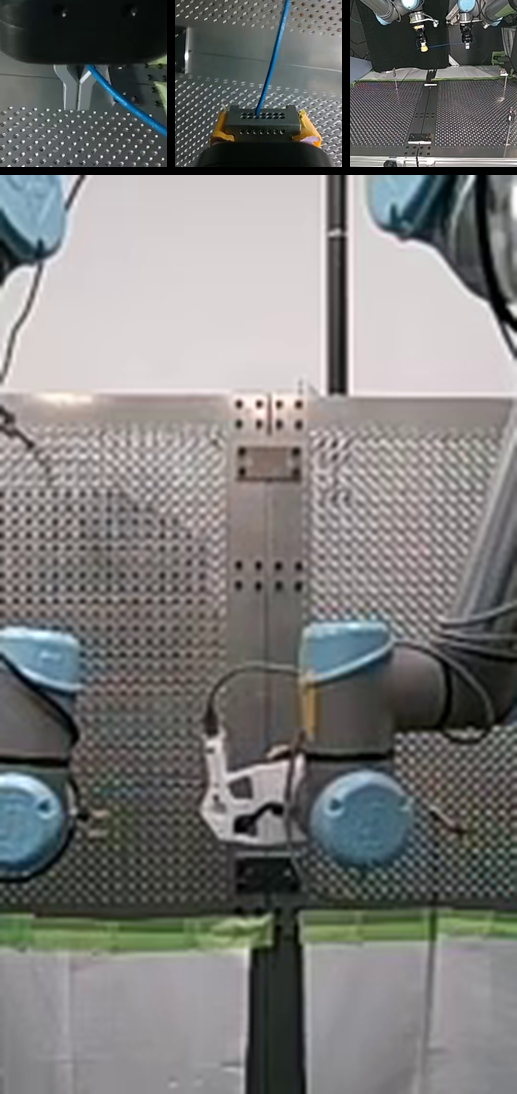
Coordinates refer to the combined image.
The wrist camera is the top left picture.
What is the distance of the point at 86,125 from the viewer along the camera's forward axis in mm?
507

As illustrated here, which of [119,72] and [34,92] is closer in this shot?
[34,92]

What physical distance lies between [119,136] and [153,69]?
17.8cm

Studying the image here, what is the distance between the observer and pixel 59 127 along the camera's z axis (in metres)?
0.49

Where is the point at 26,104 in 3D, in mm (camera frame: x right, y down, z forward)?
(-93, 34, 504)

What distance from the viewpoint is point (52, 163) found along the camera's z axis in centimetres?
45.3

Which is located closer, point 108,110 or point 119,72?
point 108,110

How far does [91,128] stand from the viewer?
509mm

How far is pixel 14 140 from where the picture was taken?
0.46 meters

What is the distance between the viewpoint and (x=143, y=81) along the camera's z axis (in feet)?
1.96

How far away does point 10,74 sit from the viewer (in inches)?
20.98

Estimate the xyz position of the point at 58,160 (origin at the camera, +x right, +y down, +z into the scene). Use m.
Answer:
(-0.037, 0.113, 0.459)

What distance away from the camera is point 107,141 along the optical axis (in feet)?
1.64

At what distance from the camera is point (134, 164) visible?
1.614 feet

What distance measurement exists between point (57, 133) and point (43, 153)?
4.0cm

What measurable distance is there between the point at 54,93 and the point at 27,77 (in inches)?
2.15

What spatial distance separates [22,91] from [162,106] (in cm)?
24.9

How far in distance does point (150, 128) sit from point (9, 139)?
0.766 ft

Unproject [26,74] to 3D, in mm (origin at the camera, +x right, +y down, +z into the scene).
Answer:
(-100, -15, 541)

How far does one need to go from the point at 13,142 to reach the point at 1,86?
106 mm

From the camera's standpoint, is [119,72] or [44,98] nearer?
[44,98]
